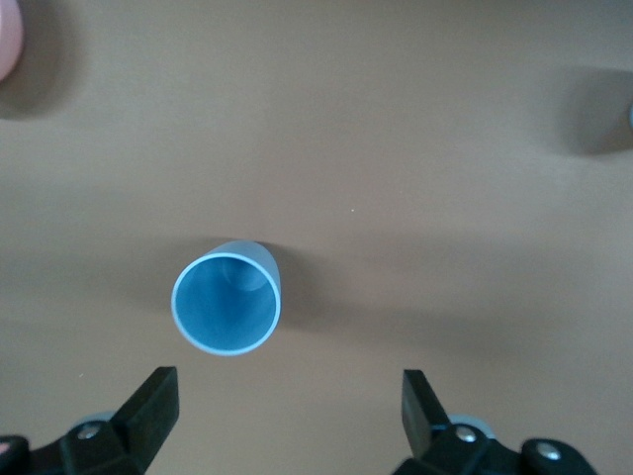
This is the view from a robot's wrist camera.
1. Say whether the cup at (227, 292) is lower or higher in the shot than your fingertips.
In the shot, the cup at (227, 292) appears higher than the fingertips.
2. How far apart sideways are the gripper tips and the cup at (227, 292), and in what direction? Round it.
3 in left, more or less.
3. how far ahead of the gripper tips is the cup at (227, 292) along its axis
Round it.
That'd be 8 in.
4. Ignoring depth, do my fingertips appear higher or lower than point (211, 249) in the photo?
In the photo, the fingertips appear lower than point (211, 249).
